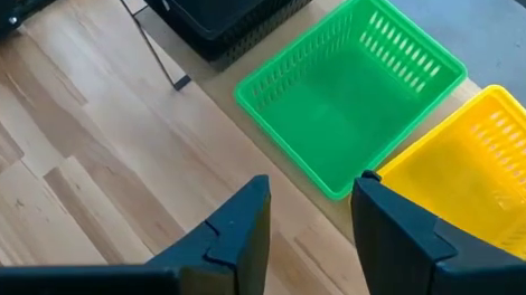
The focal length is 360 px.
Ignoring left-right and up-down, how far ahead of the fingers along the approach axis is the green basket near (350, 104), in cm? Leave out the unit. 22.6
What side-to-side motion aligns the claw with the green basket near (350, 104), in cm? right: 5.6
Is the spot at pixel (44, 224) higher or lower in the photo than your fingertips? lower
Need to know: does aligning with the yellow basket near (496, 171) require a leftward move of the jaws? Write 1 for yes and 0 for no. 0
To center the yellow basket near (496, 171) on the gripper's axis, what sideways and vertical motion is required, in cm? right: 17.9, down: 9.1
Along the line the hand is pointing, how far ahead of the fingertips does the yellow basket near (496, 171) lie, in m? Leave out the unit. 0.185
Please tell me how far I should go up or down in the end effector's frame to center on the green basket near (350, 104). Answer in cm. down: 4.2
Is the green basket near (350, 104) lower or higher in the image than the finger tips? higher
